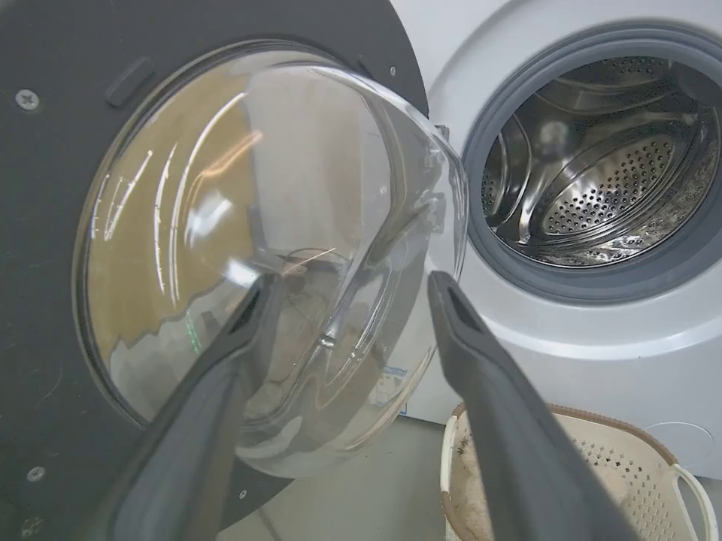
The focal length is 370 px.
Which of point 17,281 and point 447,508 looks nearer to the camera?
point 17,281

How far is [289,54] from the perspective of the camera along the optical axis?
0.729ft

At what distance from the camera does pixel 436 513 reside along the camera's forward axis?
0.571 meters

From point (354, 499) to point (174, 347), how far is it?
531 mm

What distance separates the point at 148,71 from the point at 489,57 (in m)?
0.372

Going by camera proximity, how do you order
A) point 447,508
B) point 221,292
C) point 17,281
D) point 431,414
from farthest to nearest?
point 431,414
point 447,508
point 221,292
point 17,281

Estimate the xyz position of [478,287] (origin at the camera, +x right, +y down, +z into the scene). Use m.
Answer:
(0.174, 0.026, 0.546)

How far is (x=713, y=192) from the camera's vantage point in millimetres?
428

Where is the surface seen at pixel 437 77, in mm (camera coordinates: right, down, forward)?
(88, -224, 419)

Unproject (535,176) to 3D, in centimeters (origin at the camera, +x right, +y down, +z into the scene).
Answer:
(38.1, -20.4, 79.5)

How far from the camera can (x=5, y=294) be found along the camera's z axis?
15.3 centimetres

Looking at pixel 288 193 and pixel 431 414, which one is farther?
pixel 431 414

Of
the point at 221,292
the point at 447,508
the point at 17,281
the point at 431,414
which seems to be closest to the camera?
the point at 17,281

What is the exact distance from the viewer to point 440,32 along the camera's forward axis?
395 mm

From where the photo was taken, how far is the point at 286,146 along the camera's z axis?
0.206 m

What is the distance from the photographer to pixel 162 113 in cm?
18.1

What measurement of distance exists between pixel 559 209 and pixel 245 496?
80.9cm

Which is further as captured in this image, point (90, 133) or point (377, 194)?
point (377, 194)

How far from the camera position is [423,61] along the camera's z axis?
41.3 centimetres

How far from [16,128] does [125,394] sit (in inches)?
5.51

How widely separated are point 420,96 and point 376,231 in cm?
21.0

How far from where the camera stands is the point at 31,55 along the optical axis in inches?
5.49

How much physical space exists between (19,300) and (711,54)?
0.583 m
